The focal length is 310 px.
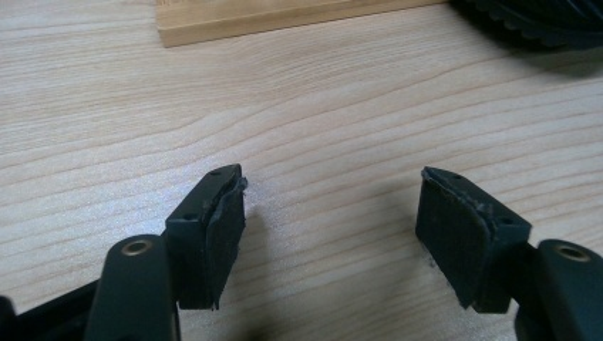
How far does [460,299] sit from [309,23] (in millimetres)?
142

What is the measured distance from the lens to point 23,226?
11.0 cm

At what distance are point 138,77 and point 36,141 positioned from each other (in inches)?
1.94

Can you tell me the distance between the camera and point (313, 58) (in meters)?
0.151

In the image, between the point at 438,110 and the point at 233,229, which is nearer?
the point at 233,229

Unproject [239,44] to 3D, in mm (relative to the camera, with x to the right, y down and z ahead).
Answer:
(-30, -63, 154)

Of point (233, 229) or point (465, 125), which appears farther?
point (465, 125)

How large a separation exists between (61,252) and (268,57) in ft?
0.381

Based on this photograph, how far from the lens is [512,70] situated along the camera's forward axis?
0.150 metres

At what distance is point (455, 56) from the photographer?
155mm

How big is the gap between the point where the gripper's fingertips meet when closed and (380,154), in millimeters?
30

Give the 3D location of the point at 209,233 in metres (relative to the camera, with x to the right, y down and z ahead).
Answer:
(-0.020, 0.014, 0.069)

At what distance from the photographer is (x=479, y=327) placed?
3.81 inches

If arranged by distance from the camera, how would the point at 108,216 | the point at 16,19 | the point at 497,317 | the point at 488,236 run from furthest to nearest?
the point at 16,19 > the point at 108,216 > the point at 497,317 > the point at 488,236

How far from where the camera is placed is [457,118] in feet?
0.446

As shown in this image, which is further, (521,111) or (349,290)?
(521,111)

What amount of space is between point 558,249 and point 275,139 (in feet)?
0.315

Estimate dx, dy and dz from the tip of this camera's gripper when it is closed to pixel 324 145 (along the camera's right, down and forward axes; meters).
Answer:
(0.000, -0.017, 0.016)

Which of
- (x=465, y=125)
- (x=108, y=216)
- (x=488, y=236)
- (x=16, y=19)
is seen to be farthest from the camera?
(x=16, y=19)

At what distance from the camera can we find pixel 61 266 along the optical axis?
0.104 meters

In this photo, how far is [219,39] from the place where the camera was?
0.504 feet

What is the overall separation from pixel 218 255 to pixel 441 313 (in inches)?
2.97

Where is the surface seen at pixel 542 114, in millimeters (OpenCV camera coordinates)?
(109, -25, 138)

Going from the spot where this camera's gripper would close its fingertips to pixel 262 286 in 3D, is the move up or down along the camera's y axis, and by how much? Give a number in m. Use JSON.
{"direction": "down", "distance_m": 0.032}

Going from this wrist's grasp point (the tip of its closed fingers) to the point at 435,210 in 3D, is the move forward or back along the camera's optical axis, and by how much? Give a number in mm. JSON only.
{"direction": "back", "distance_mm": 28}

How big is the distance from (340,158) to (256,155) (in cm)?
3.4

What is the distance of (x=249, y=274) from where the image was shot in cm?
10.4
